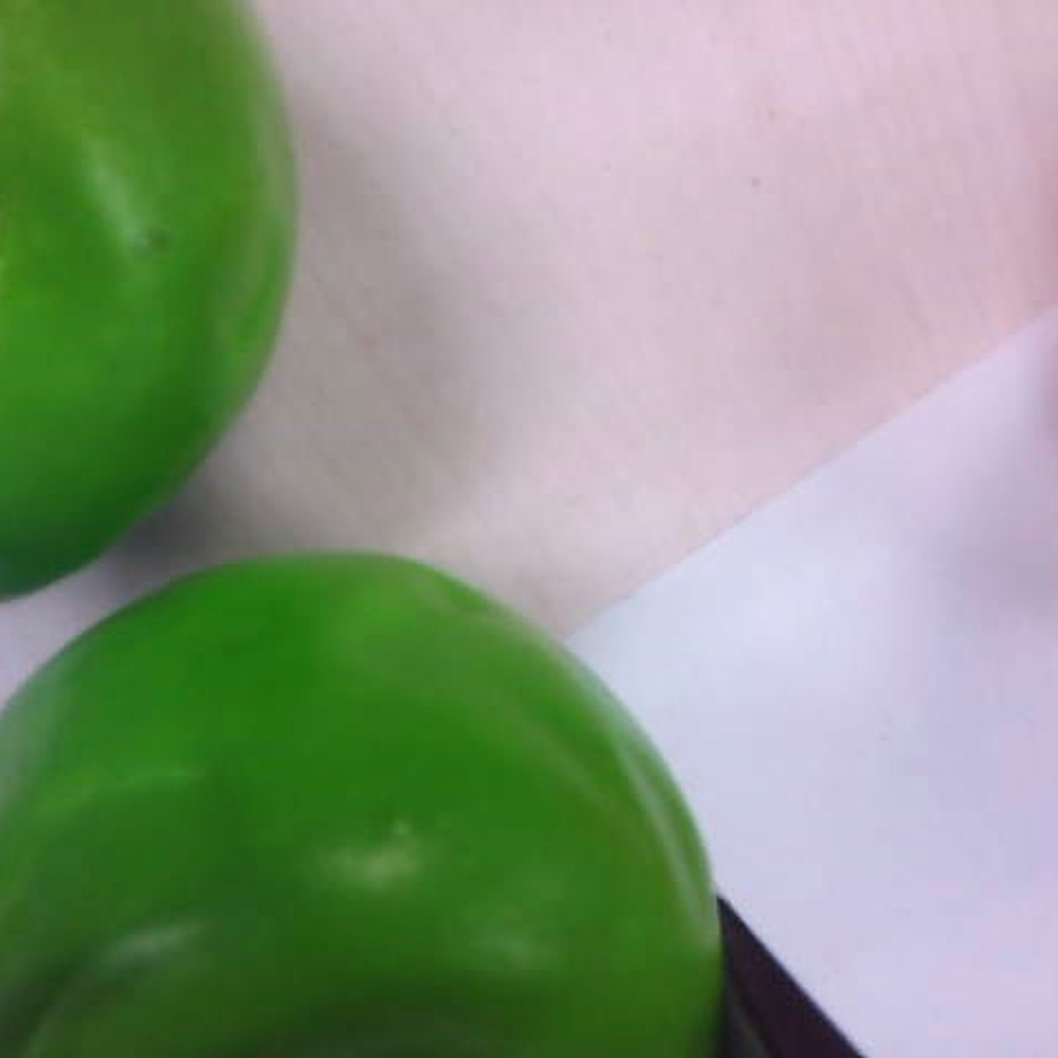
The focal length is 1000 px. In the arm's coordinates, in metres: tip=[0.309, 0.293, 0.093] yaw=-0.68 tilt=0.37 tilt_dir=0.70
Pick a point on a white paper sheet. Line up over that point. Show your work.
White paper sheet: at (867, 677)
Spot straight below the gripper: (330, 696)
Error right in the image: about 0.084 m
Error up in the image: about 0.003 m
Image right, in the arm's axes = (cos(yaw), sin(yaw)) = (cos(-0.68), sin(-0.68)) = (0.778, -0.629)
Image up, in the arm's axes = (-sin(yaw), cos(yaw)) = (0.629, 0.778)
Move = error right * image right + error up * image up = 0.084 * (0.778, -0.629) + 0.003 * (0.629, 0.778) = (0.067, -0.051) m
New position = tip + move = (0.309, 0.293) + (0.067, -0.051) = (0.376, 0.242) m
Length of the move = sqrt(0.067^2 + (-0.051)^2) = 0.084 m
Already lined up (within 0.02 m)? 0.084 >= 0.02, so no
